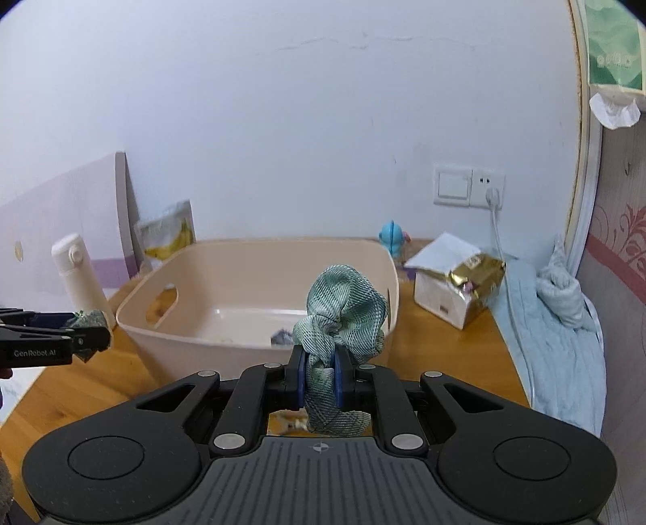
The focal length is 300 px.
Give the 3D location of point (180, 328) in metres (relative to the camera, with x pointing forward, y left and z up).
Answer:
(0.392, 0.201, -0.064)

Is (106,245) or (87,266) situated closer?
(87,266)

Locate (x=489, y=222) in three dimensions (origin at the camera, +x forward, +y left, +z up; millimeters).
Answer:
(625, -397, 146)

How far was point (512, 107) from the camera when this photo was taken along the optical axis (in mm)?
477

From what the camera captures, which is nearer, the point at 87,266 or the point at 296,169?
the point at 87,266

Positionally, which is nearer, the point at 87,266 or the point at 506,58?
the point at 87,266

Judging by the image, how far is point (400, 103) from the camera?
525 millimetres

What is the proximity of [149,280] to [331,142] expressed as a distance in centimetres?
45.5

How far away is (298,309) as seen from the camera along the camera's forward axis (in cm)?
44.8

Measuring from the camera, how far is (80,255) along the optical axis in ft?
1.164

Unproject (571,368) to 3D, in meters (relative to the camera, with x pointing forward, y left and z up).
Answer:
(0.375, -0.433, -0.148)

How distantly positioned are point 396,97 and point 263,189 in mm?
362

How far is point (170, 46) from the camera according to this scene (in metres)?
0.485

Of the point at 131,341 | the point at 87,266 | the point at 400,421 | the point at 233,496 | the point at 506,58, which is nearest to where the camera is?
the point at 233,496

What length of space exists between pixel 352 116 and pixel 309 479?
2.100 ft

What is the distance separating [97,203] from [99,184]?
0.053 meters

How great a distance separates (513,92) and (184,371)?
77.2 centimetres

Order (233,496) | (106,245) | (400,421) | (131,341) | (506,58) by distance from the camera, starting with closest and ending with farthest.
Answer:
(233,496), (400,421), (131,341), (506,58), (106,245)

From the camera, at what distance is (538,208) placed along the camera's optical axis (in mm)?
581

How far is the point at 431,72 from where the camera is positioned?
478 mm

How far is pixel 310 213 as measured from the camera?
2.232ft

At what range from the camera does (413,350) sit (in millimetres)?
372

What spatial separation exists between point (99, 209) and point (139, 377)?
583 mm
